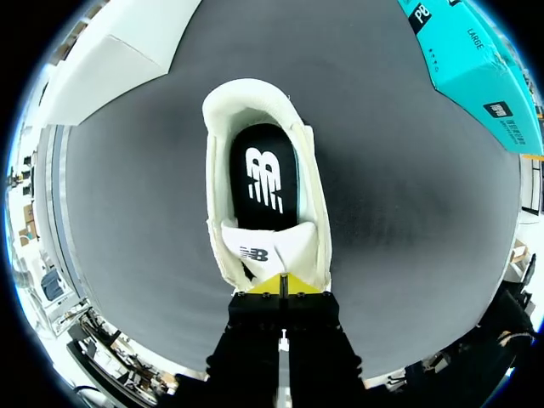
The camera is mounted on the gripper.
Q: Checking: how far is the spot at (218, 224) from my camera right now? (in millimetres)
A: about 115mm
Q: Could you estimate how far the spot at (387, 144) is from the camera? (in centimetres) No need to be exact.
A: about 18cm
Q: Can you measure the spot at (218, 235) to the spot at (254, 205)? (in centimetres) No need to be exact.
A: about 5cm
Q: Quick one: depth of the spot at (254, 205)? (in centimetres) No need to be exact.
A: about 16cm
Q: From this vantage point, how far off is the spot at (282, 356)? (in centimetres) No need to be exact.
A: about 24cm
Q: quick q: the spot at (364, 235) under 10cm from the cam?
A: no
